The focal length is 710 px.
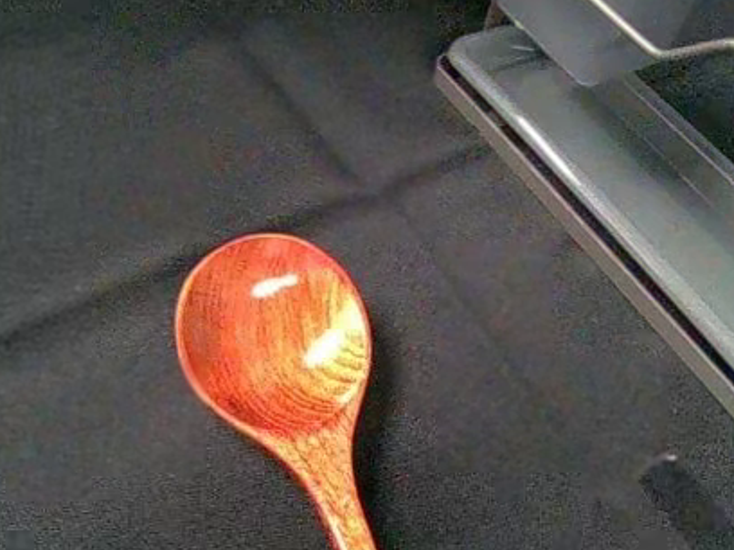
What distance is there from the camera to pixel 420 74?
0.332 meters

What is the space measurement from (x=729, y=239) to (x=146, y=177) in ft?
0.728

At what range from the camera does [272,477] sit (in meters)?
0.213

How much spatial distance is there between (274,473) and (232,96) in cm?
17.1

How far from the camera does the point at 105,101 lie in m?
0.297

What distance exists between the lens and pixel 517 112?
296mm

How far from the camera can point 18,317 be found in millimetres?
233

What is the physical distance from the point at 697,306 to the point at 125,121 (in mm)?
230

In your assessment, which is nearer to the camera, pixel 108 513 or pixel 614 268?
pixel 108 513

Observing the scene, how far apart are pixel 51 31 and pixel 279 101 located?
0.361 ft

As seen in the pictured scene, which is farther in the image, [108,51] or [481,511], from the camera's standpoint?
[108,51]

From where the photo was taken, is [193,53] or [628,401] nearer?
[628,401]

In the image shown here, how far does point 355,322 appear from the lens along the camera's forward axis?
0.230m

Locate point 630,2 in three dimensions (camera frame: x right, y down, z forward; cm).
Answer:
(8.5, -8.8, 24.3)

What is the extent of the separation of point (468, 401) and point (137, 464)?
0.109m

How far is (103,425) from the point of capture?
215 millimetres

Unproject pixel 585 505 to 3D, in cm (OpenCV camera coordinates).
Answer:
(6.8, 7.2, 22.0)

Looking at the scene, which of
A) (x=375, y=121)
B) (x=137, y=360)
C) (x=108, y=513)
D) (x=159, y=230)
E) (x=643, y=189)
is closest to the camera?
(x=108, y=513)

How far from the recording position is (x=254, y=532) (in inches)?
7.95

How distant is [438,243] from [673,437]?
0.349 feet

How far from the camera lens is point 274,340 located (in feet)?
0.761

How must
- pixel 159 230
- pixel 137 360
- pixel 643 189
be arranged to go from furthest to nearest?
pixel 643 189
pixel 159 230
pixel 137 360

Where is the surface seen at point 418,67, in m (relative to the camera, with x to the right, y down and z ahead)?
(0.023, -0.095, 0.335)
